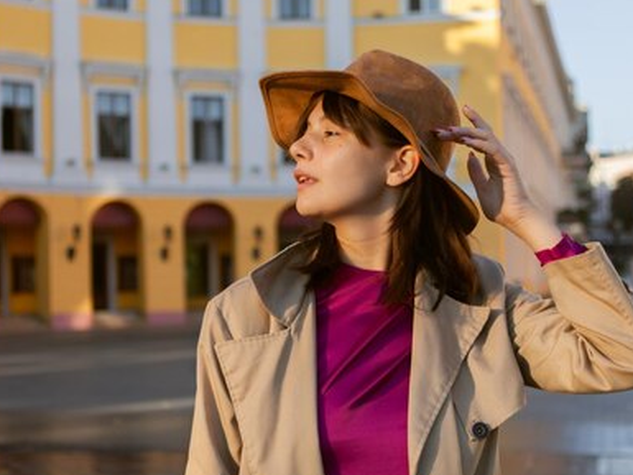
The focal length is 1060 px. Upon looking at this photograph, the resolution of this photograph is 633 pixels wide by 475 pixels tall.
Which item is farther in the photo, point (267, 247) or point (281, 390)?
point (267, 247)

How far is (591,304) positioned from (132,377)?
15.2 m

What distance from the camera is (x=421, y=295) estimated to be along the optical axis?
209 centimetres

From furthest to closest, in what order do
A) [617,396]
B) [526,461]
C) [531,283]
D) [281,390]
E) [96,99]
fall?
1. [531,283]
2. [96,99]
3. [617,396]
4. [526,461]
5. [281,390]

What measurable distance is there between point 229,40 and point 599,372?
103ft

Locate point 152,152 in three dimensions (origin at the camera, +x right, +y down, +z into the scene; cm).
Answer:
(-490, -254, 3163)

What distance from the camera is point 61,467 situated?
841 centimetres

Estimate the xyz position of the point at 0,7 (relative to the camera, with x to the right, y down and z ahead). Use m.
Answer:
(-8.60, -6.27, 29.01)

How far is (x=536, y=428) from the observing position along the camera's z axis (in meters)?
10.9

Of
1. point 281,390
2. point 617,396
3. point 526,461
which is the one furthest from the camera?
point 617,396

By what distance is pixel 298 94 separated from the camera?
2166 mm

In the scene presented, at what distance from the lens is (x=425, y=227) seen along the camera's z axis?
2.18m

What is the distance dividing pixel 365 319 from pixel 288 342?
0.55 ft

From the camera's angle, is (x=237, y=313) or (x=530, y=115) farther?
(x=530, y=115)

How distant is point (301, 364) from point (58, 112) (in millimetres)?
29301

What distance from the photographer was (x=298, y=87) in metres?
2.14

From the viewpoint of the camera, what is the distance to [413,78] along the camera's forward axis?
2074 mm

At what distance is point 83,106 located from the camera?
3056 cm

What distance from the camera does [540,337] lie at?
211cm

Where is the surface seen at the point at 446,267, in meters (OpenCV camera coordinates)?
(0.26, 0.06, 2.14)

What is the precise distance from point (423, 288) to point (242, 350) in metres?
0.38

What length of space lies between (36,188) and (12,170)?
865 millimetres

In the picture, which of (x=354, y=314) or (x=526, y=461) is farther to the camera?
(x=526, y=461)
